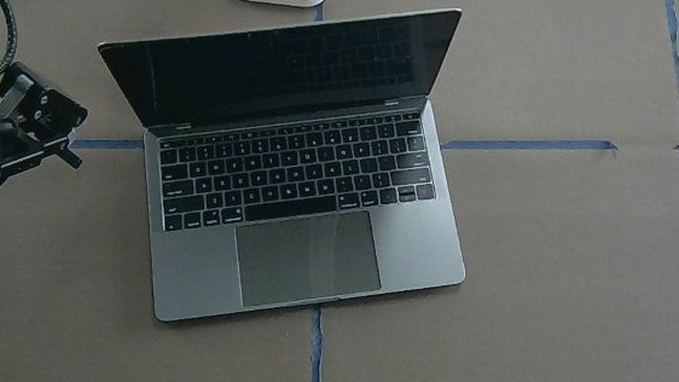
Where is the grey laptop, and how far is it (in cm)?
(221, 116), 89.5 cm
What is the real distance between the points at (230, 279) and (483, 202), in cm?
27.2
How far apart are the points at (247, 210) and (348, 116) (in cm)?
15.1
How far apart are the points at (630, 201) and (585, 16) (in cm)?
23.0
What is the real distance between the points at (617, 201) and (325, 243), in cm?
30.8
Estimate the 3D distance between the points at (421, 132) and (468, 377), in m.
0.26
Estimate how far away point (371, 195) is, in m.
0.86
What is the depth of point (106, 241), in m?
0.86
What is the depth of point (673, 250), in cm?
85.8
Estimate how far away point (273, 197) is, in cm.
86.2
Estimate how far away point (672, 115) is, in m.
0.91
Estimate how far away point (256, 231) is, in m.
0.85
